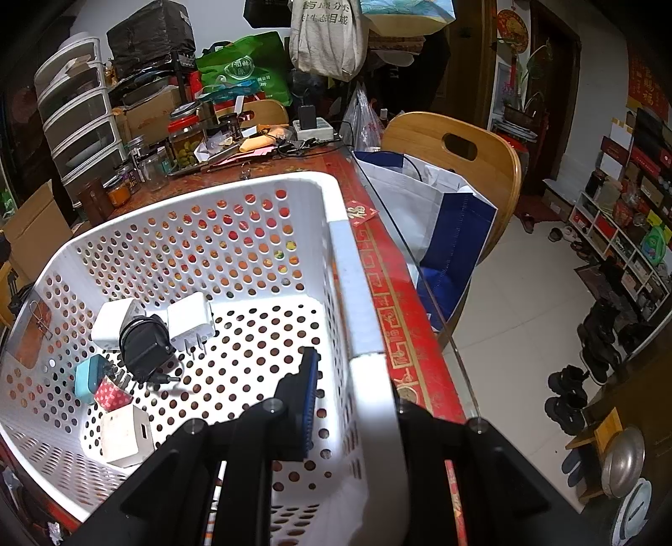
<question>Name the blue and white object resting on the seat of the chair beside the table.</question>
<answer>A shopping bag</answer>
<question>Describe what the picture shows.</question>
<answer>A gripper reaches over a white perforated plastic basket holding several chargers and small items, set on a cluttered table in a home with chairs, shelves and shoes around it.</answer>
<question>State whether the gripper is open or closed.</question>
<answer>The gripper is open.</answer>
<question>Compute the depth of the wooden chair near (462, 155) in camera coordinates. A rough figure will do.</question>
<answer>548 mm</answer>
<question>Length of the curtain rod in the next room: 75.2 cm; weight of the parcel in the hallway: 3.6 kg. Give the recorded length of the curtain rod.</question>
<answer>75.2 cm</answer>
<question>how far apart the wooden chair near (462, 155) and pixel (459, 223)
A rough figure will do.</question>
<answer>230 mm</answer>
